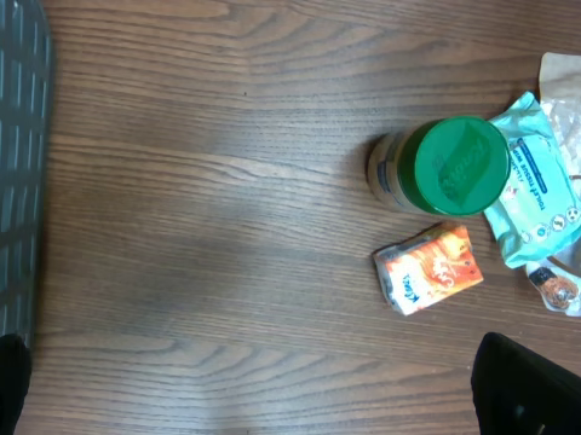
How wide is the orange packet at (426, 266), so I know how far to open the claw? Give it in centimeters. Approximately 5.3 cm.
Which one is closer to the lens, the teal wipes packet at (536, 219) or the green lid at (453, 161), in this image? The green lid, by the look of it.
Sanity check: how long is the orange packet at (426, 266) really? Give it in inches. around 3.0 in
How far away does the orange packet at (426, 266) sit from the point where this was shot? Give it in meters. About 0.316 m from the camera.
